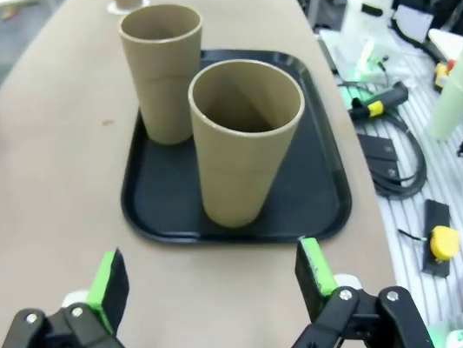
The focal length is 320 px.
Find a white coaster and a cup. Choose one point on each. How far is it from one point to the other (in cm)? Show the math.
White coaster: pixel (111, 9), depth ≈ 67.4 cm
Cup: pixel (247, 104), depth ≈ 28.2 cm
Gap across the image ≈ 36.6 cm
Depth gap = 67.4 - 28.2 = 39.2 cm
Distance = sqrt(gap across the image^2 + depth gap^2) = sqrt(36.6^2 + 39.2^2) = 53.6 cm
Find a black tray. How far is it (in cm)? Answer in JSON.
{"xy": [308, 203], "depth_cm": 34.4}
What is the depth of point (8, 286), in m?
0.28
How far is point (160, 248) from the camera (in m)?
0.32
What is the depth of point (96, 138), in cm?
41.7
